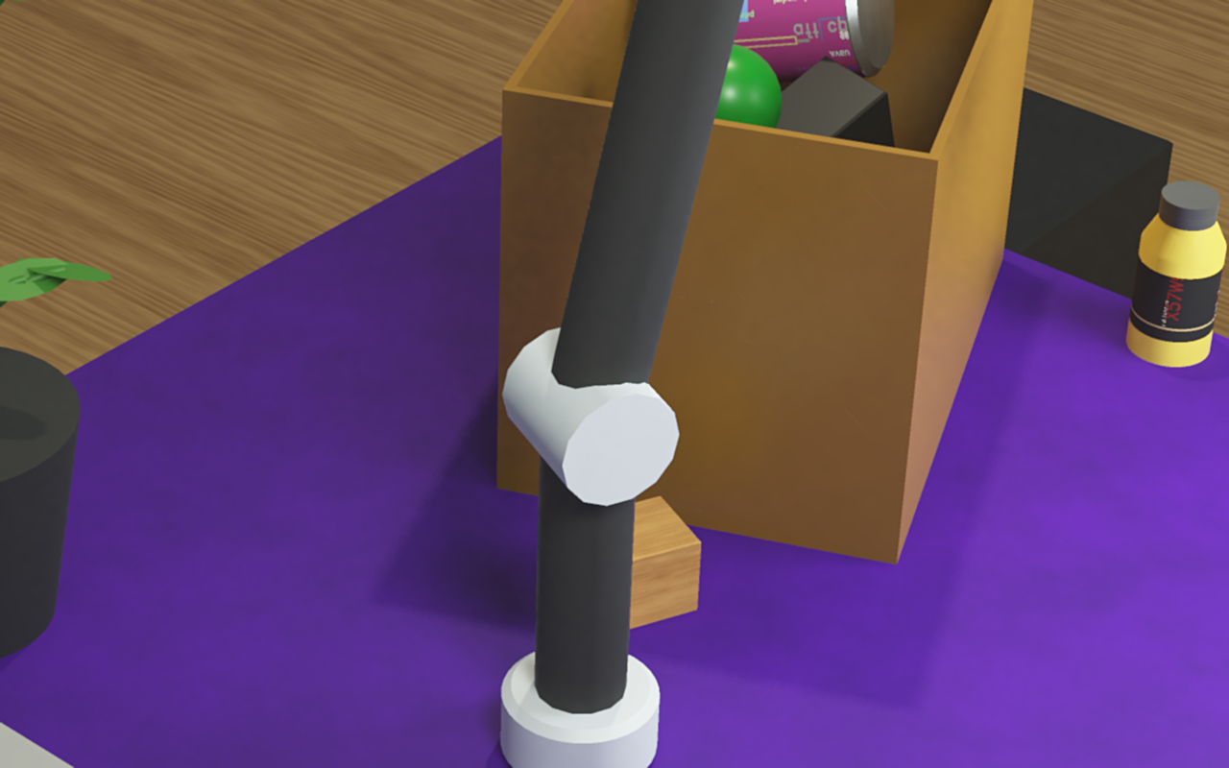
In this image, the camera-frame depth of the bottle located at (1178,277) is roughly 158 centimeters.
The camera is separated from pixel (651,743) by 132 centimeters.
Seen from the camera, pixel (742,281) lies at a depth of 140 centimeters.
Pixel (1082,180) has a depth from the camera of 302 centimeters.
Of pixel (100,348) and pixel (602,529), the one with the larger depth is pixel (100,348).
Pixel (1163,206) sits 158 centimeters from the camera.
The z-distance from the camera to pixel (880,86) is 166 centimeters.
